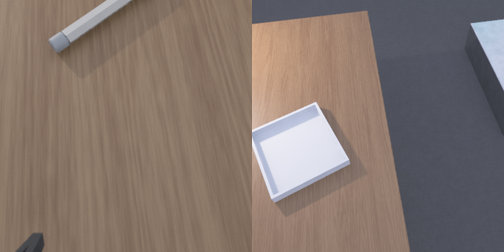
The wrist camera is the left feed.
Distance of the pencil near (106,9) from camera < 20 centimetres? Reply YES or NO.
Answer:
NO
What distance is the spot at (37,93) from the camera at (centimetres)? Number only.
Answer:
23.6
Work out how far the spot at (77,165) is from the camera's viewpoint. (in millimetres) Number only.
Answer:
213
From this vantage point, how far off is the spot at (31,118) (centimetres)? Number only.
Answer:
22.9
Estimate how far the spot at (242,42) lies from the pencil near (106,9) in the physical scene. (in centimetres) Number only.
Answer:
8.7
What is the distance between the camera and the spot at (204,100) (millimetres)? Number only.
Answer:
217
